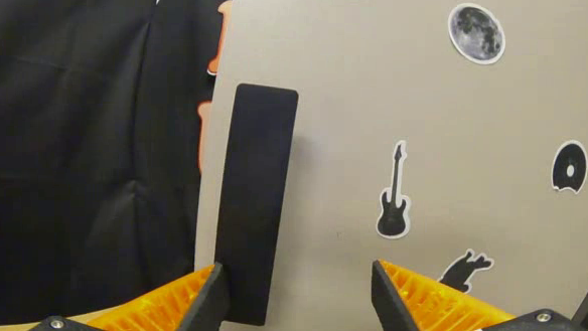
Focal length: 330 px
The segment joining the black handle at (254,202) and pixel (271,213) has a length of 0.010 m.
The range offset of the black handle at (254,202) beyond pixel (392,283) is 0.028 m.
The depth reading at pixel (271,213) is 0.155 m.
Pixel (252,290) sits 0.157 m from the camera.
